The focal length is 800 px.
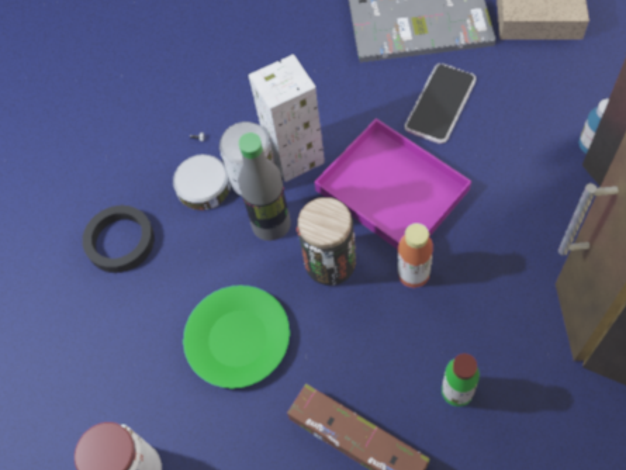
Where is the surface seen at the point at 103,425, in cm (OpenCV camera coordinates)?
(-25.0, 22.6, 99.4)

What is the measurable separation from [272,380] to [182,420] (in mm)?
131

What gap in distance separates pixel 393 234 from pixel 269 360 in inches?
10.44

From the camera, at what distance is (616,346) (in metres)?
1.003

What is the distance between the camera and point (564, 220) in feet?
3.968

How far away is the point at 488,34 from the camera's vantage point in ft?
4.458

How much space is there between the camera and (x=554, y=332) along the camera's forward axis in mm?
1134

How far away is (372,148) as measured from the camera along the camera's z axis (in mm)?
1289

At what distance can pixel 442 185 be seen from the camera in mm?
1249

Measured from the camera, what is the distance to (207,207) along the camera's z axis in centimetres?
125.5

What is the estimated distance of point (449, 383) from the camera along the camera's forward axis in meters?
1.036

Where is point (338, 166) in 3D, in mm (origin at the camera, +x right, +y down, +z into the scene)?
(40, -109, 1274)

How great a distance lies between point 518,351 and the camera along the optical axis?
3.697 ft

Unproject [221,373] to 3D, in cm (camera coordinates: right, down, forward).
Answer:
(-12.6, 19.0, 113.6)
